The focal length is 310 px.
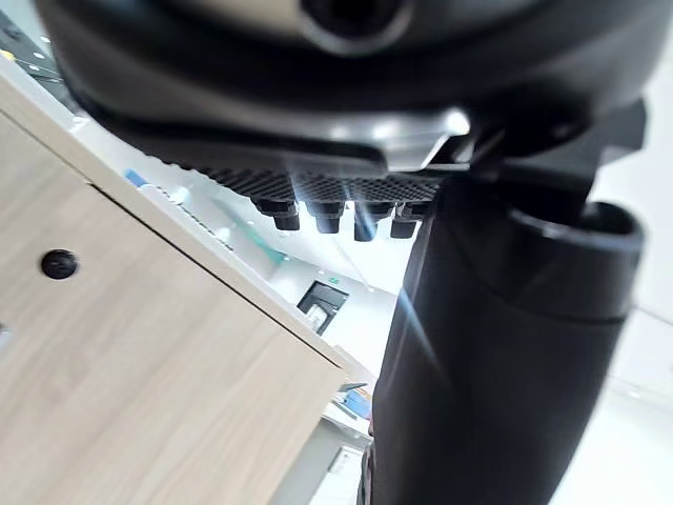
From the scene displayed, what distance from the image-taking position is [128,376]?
0.913 feet

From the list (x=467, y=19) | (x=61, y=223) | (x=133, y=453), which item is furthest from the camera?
(x=133, y=453)

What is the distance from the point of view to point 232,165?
0.196 feet

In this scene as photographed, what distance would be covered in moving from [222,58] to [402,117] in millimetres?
25

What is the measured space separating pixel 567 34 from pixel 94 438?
383mm

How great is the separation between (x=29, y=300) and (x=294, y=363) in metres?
0.28

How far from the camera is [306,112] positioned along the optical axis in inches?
1.82

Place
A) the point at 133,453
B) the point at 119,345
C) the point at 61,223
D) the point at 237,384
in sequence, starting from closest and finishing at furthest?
the point at 61,223
the point at 119,345
the point at 133,453
the point at 237,384

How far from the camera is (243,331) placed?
353 millimetres

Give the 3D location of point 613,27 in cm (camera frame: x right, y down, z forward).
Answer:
(3.0, -2.8, 3.5)

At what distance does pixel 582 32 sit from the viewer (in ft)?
0.12

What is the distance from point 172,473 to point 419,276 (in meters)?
0.41

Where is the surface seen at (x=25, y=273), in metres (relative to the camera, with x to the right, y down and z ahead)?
(-0.218, 0.002, 0.210)

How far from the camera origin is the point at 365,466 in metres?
0.08

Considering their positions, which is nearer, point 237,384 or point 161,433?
point 161,433

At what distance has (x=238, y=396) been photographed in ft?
1.23

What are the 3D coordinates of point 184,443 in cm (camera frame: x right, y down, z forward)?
(-17.8, 18.8, 34.2)

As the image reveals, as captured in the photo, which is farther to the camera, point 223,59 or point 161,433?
point 161,433

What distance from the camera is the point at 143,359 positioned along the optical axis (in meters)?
0.28

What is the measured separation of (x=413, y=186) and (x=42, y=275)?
27.3cm

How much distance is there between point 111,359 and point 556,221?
327mm

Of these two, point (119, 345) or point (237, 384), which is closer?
point (119, 345)

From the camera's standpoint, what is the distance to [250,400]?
15.40 inches
